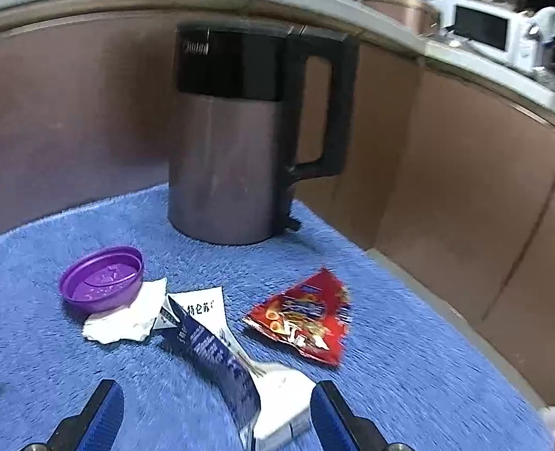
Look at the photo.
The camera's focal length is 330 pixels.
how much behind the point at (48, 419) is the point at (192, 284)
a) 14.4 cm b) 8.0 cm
a

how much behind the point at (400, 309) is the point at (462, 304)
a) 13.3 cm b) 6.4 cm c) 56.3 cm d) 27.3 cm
c

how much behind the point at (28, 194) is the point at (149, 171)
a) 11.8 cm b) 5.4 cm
a

